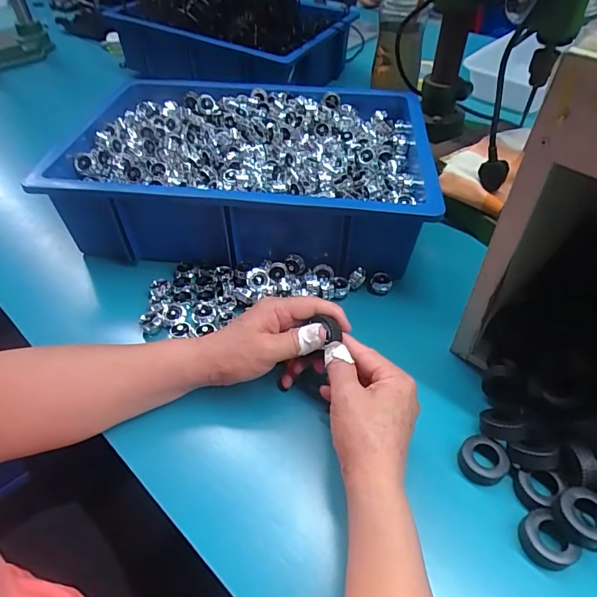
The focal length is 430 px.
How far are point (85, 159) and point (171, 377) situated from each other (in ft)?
1.207

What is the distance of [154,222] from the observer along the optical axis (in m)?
0.510

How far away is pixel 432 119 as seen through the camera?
0.698 m

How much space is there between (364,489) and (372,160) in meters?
0.456

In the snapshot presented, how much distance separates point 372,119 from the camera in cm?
66.5

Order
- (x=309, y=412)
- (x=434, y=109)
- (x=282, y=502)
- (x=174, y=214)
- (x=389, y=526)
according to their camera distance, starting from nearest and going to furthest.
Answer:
(x=389, y=526) < (x=282, y=502) < (x=309, y=412) < (x=174, y=214) < (x=434, y=109)

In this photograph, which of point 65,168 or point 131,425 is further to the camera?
point 65,168

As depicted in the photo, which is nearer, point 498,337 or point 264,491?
point 264,491

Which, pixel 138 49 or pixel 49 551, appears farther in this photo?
pixel 138 49

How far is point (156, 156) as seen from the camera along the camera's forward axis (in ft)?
2.049

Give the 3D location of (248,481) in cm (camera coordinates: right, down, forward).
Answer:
(-4.3, 15.9, 37.1)

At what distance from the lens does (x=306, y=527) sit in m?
0.343

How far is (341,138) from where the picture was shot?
0.644 m

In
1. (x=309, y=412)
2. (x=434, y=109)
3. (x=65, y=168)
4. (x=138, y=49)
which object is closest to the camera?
(x=309, y=412)

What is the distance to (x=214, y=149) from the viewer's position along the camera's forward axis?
0.637 m

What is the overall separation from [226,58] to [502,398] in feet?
3.102

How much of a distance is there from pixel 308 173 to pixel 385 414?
36.3cm

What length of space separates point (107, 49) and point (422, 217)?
146.0cm

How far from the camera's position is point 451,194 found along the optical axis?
1.893 feet

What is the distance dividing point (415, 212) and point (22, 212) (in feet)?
4.311

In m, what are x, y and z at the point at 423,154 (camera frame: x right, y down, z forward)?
(0.170, -0.196, 0.578)

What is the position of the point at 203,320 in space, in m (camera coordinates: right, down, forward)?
(-0.103, 0.024, 0.461)

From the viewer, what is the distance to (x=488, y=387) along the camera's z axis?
1.308ft
